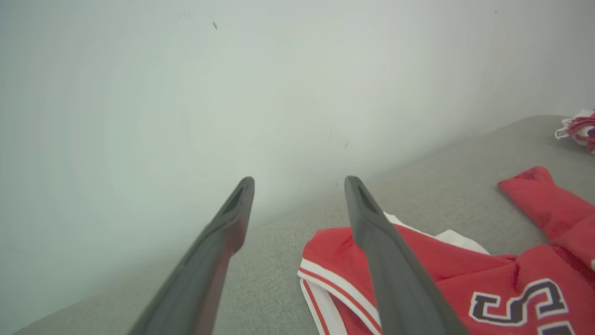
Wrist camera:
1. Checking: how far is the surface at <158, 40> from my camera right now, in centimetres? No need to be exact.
approximately 28 centimetres
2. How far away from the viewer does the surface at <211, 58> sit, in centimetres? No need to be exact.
approximately 31 centimetres
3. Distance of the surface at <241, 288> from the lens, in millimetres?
approximately 231 millimetres
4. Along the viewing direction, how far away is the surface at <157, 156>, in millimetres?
approximately 342 millimetres
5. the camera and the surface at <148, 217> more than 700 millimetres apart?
no
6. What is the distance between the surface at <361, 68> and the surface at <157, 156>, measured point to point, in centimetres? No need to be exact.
approximately 37 centimetres
